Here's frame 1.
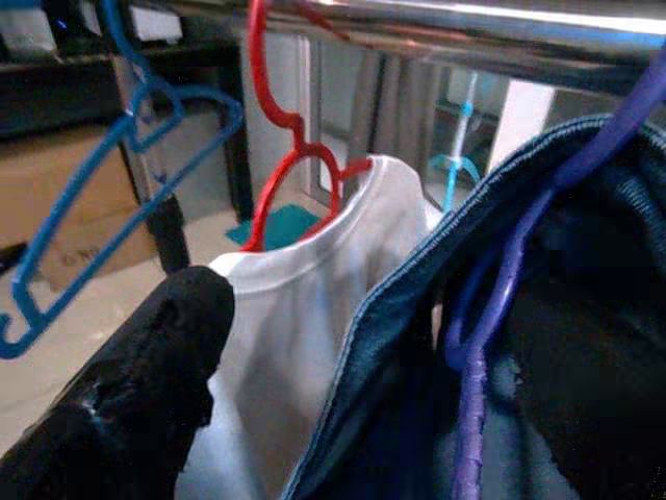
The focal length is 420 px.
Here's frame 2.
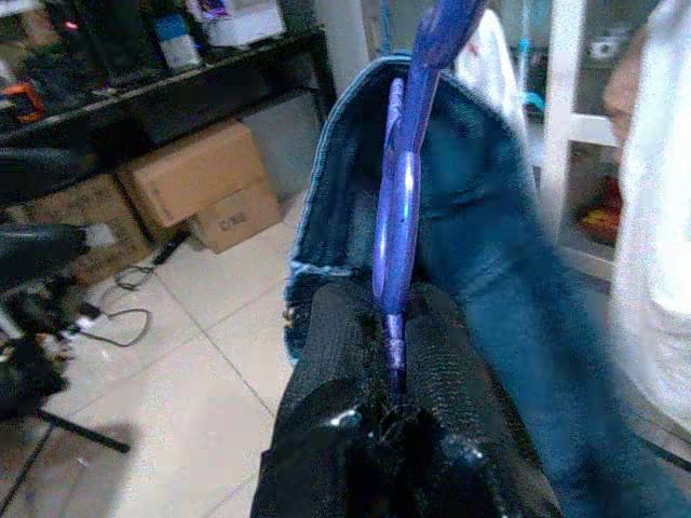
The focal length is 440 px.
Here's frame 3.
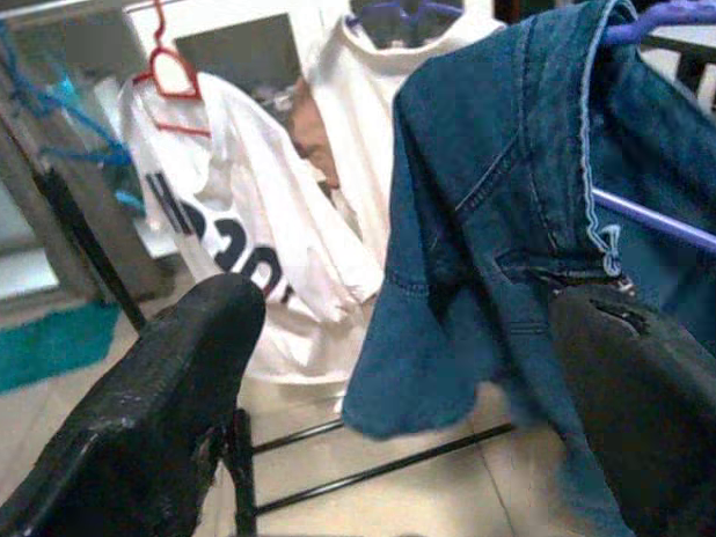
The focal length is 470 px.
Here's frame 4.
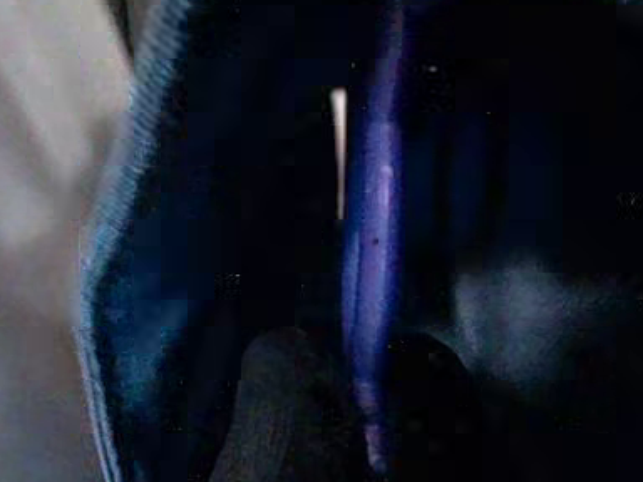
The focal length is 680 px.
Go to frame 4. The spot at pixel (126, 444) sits 10 centimeters from the camera.
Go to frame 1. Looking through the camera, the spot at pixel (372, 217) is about 27 centimeters away.
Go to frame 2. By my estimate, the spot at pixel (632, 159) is 55 centimeters from the camera.
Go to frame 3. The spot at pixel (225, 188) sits 61 centimeters from the camera.
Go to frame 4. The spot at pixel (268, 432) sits 6 centimeters from the camera.
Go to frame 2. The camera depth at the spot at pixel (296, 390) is 6 centimeters.
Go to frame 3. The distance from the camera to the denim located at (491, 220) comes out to 28 centimeters.
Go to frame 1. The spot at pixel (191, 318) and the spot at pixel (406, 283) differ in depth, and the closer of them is the spot at pixel (191, 318).
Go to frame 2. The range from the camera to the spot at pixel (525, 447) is 6 centimeters.
